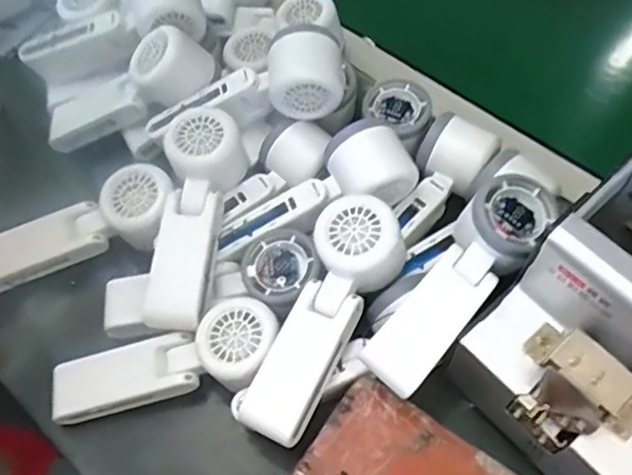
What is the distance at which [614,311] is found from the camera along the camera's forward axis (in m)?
0.31

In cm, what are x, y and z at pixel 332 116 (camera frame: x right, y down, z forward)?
(1.4, -10.3, 50.0)

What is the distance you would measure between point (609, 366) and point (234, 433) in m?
0.25

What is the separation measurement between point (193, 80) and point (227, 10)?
0.412ft

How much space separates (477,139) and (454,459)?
24.7 centimetres

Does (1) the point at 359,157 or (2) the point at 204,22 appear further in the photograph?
(2) the point at 204,22

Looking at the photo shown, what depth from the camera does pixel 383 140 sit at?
0.43 meters

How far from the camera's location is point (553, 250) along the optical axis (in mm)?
328

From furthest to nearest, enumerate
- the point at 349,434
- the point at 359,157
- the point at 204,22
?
the point at 204,22
the point at 359,157
the point at 349,434

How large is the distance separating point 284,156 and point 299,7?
0.16 metres

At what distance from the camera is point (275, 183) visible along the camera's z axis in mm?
478

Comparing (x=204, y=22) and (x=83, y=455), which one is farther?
(x=204, y=22)

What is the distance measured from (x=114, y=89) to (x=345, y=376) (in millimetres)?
327

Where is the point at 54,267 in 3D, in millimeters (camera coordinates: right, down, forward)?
(-205, 23, 473)

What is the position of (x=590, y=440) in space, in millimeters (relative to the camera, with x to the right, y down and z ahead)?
(155, 115, 332)

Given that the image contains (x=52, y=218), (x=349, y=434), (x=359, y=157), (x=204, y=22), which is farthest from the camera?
(x=204, y=22)

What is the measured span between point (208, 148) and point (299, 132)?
8.1 cm

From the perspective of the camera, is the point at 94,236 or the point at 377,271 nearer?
the point at 377,271

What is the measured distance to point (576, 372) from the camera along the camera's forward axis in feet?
1.08

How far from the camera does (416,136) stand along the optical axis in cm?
48.6

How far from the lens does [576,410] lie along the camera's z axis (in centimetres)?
33.2

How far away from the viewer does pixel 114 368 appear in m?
0.42

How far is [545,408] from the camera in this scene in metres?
0.34
